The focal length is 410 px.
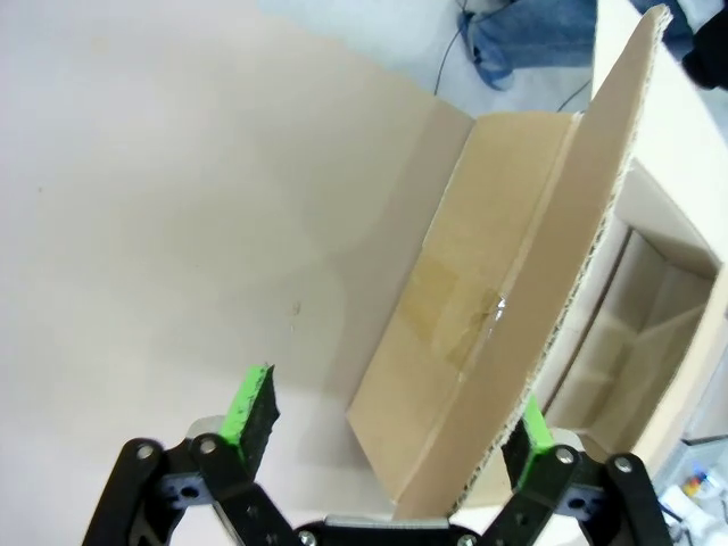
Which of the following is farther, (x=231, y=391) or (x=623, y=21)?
(x=231, y=391)

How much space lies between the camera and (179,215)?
0.765 ft

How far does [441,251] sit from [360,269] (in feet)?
0.189

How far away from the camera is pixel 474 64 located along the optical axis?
1077 millimetres

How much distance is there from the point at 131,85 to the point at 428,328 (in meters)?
0.237

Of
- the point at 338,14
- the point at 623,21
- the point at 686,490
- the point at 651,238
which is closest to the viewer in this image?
the point at 623,21

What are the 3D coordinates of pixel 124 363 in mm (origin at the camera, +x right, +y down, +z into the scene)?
(-164, 58, 245)

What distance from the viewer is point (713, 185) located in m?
0.255

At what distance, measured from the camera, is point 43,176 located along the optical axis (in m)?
0.194

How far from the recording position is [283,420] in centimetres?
30.0

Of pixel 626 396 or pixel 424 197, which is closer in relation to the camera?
pixel 424 197

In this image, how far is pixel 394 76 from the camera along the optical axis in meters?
0.252

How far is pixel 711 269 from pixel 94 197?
0.528 meters

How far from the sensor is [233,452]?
9.1 centimetres

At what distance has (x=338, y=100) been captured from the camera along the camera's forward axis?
245 millimetres

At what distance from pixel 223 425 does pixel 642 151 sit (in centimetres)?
25.6

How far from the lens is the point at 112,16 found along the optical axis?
17.9 cm

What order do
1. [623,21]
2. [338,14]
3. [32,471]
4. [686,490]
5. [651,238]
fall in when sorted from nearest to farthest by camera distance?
[623,21] → [32,471] → [651,238] → [338,14] → [686,490]

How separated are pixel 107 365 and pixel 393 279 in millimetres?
213

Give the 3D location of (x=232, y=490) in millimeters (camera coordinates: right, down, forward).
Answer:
(-28, 45, 77)

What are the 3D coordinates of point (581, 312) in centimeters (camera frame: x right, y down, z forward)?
(21.5, 3.3, 37.0)

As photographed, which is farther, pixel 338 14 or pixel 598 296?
pixel 338 14

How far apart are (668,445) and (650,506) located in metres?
0.400
